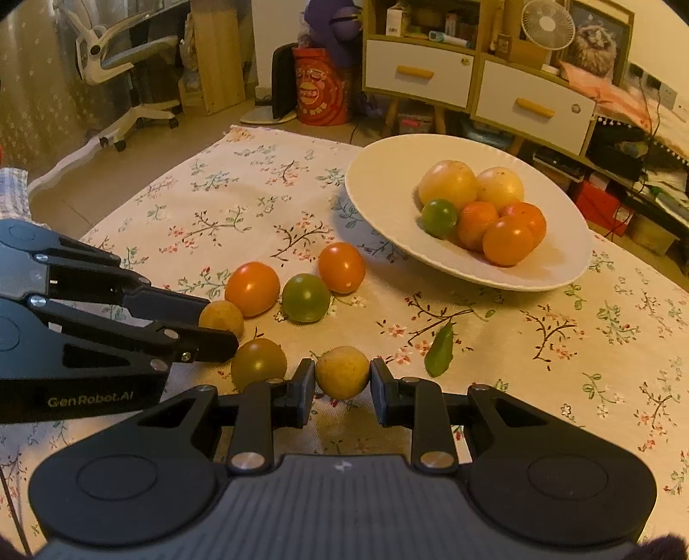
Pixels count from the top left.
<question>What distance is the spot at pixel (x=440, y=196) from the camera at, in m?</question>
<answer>The camera sees the spot at pixel (x=440, y=196) at a depth of 0.231 m.</answer>
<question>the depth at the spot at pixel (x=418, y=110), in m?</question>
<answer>The depth of the spot at pixel (x=418, y=110) is 0.970 m.</answer>
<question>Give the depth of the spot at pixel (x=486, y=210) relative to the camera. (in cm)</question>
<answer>The distance between the lens and the spot at pixel (x=486, y=210) is 21.1 cm.</answer>
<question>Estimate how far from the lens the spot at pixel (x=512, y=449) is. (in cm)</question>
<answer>Along the camera's viewing axis, the spot at pixel (x=512, y=449) is 5.5 cm out.</answer>
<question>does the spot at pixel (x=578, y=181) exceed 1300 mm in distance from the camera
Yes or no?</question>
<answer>No.</answer>
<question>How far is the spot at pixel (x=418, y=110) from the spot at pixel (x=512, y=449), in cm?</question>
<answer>The distance of the spot at pixel (x=418, y=110) from the spot at pixel (x=512, y=449) is about 115.8 cm.</answer>
